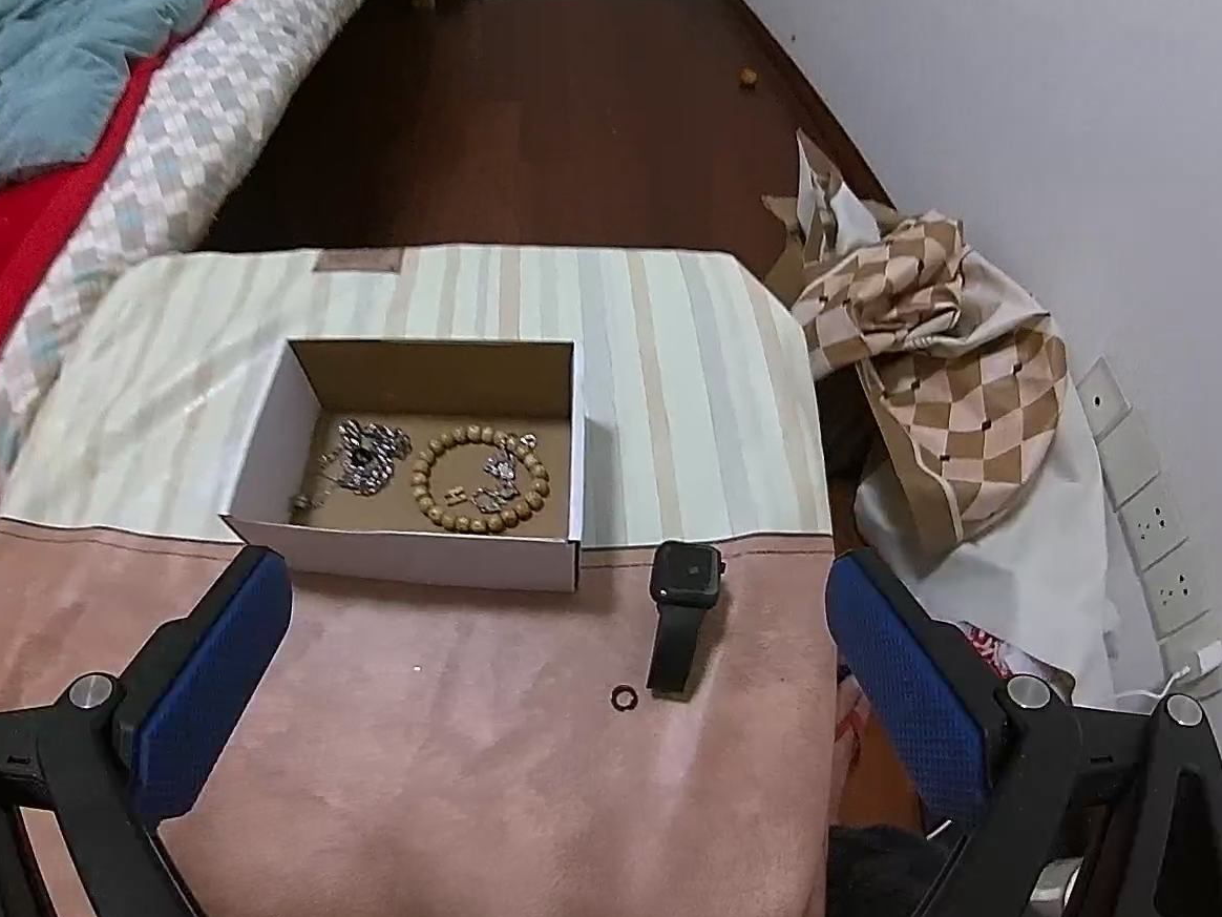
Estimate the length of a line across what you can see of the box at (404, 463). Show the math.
Physical span ≈ 13.7 cm
Endpoints: (401, 582), (408, 341)
Span in pixels = sqrt((408 - 401)^2 + (582 - 341)^2) = 241 px
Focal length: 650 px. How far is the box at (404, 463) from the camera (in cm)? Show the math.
Depth = focal length * physical span / span in pixels = 650 * 13.7 / 241 = 37.0 cm
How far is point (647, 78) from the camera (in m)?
1.650
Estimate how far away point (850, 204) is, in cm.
90.7
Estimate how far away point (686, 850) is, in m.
0.246
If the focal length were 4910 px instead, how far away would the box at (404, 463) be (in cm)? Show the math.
Depth = focal length * physical span / span in pixels = 4910 * 13.7 / 241 = 279.1 cm
